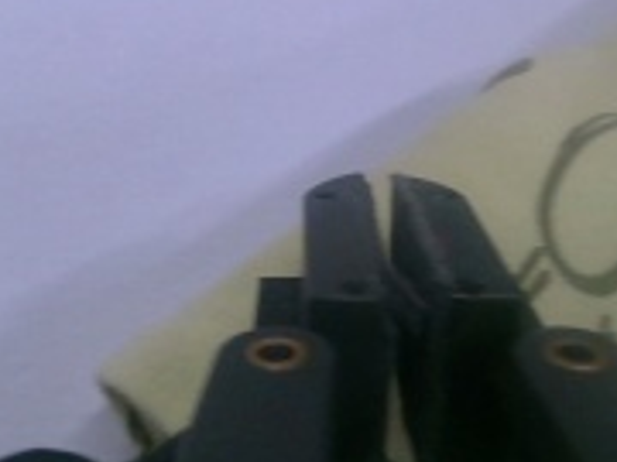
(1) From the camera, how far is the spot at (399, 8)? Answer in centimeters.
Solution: 20.0
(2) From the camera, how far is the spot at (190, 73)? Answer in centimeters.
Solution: 17.4
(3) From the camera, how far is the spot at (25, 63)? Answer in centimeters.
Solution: 16.7
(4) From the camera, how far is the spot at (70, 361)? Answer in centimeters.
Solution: 13.1
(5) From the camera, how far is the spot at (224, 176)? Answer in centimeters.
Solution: 15.9
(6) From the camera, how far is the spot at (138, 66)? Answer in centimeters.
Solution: 17.2
